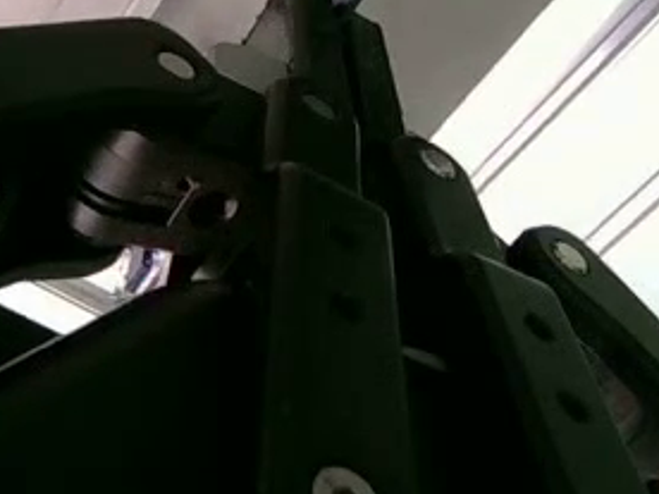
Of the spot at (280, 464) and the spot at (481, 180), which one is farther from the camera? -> The spot at (481, 180).
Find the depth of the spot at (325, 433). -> Around 2.9 inches.
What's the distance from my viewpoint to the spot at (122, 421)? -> Around 2.9 inches.
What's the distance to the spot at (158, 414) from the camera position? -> Around 3.0 inches.
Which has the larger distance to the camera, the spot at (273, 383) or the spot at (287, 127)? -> The spot at (287, 127).
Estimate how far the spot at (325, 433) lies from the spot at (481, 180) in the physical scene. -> Around 6.8 inches.
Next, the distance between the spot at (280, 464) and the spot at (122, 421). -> Around 0.5 inches.
